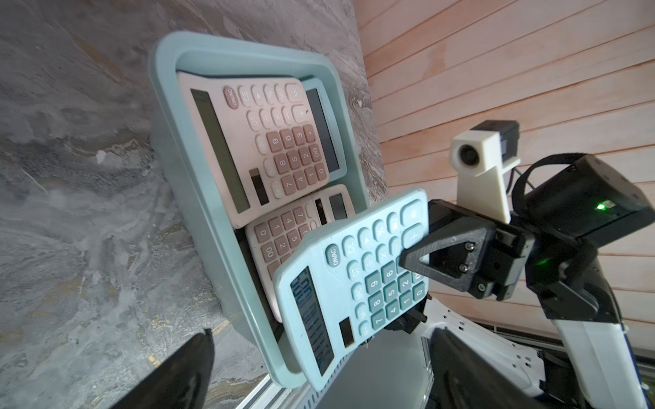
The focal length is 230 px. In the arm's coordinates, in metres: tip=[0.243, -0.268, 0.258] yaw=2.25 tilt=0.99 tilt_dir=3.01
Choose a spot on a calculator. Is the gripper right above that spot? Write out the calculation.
Calculator: pixel (344, 290)
Where the gripper would land: (159, 280)
Offset right in the picture: about 0.071 m
Offset up in the picture: about 0.003 m
Picture right, in the arm's axes = (cos(yaw), sin(yaw)) = (cos(2.25), sin(2.25)) = (-0.628, 0.778)
Picture up, in the arm's axes = (-sin(yaw), cos(yaw)) = (-0.778, -0.628)
Move = offset right * picture right + offset up * picture up = 0.071 * (-0.628, 0.778) + 0.003 * (-0.778, -0.628) = (-0.047, 0.053) m
New position = tip + move = (0.243, -0.268) + (-0.047, 0.053) = (0.196, -0.215) m
Length of the move = sqrt((-0.047)^2 + 0.053^2) = 0.071 m
Lined up (within 0.02 m)? 0.071 >= 0.02, so no
